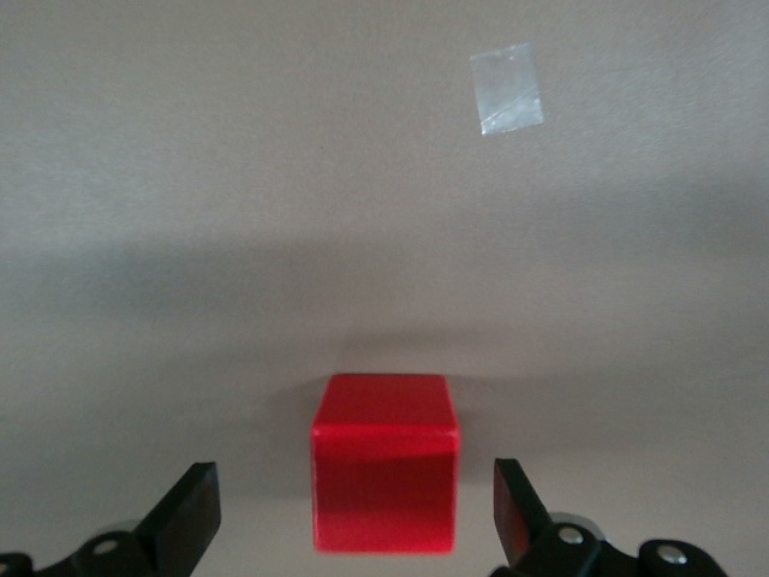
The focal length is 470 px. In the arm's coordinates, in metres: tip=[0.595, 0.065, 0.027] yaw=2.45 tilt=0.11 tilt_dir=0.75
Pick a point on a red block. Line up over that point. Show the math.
Red block: at (385, 462)
Going straight down, the gripper lands at: (359, 469)
Offset right in the picture: about 0.010 m
Offset up in the picture: about 0.008 m
Picture right, in the arm's axes = (cos(yaw), sin(yaw)) = (cos(2.45), sin(2.45)) = (-0.770, 0.638)
Picture up, in the arm's axes = (-sin(yaw), cos(yaw)) = (-0.638, -0.770)
Move = offset right * picture right + offset up * picture up = 0.010 * (-0.770, 0.638) + 0.008 * (-0.638, -0.770) = (-0.013, 0.000) m
New position = tip + move = (0.595, 0.065) + (-0.013, 0.000) = (0.582, 0.065) m
Length of the move = sqrt((-0.013)^2 + 0.000^2) = 0.013 m
Lined up before the move (within 0.02 m)? 0.013 < 0.02, so yes
